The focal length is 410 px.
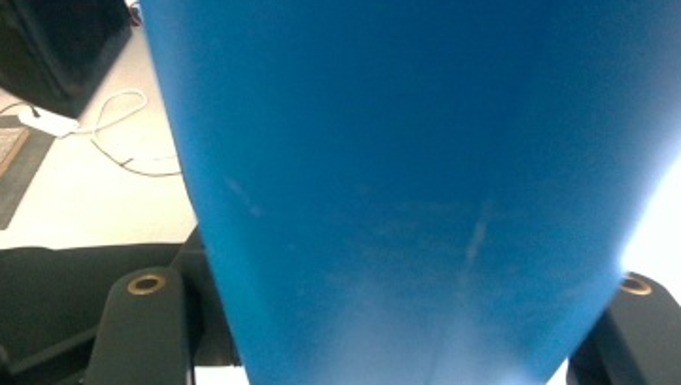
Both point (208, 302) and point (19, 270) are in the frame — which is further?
point (19, 270)

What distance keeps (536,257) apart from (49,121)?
2.336 meters

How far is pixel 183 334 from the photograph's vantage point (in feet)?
0.209

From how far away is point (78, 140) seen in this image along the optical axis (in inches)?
69.65

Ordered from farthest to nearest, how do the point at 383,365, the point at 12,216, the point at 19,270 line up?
1. the point at 12,216
2. the point at 19,270
3. the point at 383,365

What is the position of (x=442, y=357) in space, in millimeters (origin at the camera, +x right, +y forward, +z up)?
(16, 64, -25)

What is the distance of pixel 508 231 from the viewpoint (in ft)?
0.163

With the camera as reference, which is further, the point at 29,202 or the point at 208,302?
the point at 29,202

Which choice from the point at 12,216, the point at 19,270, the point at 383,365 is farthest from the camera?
the point at 12,216

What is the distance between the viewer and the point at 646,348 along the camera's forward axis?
0.206 feet

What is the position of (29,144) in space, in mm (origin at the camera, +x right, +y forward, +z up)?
(-1385, 1748, 214)

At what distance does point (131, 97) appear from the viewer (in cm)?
205.3

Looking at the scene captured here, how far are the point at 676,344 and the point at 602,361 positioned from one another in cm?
1.0

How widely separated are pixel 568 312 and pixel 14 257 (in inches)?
17.76

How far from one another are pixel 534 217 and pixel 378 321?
25mm

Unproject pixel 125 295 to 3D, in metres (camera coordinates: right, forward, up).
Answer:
(-0.038, 0.070, -0.018)

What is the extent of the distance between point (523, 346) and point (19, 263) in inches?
17.20

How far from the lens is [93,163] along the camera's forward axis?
1.637 meters

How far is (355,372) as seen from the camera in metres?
0.066

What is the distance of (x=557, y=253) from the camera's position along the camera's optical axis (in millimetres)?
53

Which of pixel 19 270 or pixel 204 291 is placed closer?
pixel 204 291

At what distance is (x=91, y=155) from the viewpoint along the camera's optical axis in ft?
5.497
